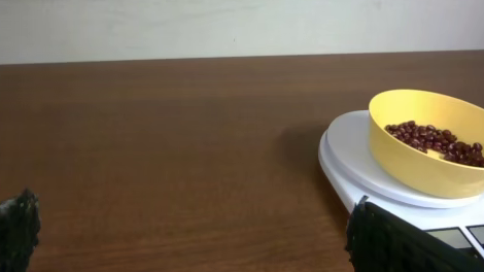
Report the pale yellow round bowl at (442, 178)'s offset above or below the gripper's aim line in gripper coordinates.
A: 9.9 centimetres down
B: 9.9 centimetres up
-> A: 9.9 centimetres down
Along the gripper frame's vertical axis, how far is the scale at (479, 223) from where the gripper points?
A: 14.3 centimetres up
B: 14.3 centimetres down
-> B: 14.3 centimetres down
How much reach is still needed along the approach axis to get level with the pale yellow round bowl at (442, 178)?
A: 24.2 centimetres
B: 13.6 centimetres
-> B: 13.6 centimetres
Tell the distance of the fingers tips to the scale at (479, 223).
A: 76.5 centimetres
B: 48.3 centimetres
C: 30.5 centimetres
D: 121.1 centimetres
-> C: 30.5 centimetres
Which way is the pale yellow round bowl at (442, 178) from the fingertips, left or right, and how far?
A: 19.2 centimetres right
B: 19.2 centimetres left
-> A: 19.2 centimetres right
